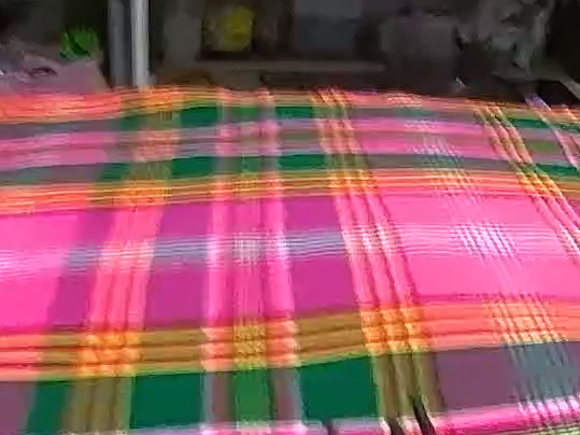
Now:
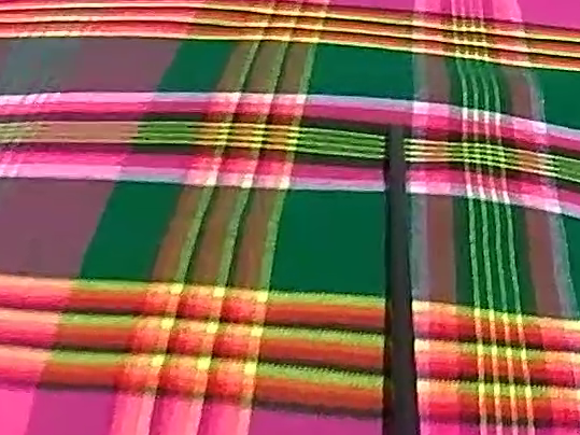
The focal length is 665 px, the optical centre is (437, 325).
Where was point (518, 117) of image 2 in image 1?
[282, 422]
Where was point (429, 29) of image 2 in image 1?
[217, 341]
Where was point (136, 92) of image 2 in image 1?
out of view
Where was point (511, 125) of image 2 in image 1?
[277, 431]
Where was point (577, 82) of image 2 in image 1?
[333, 372]
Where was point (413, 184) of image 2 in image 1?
out of view
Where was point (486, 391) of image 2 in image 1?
out of view
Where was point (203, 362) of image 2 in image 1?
out of view
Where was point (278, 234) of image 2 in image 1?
out of view
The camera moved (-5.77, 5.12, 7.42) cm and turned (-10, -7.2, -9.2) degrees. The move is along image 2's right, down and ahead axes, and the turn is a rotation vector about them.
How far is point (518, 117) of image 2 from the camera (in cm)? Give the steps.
Same point in image 1: (282, 422)
Lens distortion: too large to triangulate
Depth by eye ≈ 20.5 cm
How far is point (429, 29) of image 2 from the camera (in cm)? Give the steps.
Same point in image 1: (217, 341)
Lens distortion: too large to triangulate
Depth by eye ≈ 23.2 cm
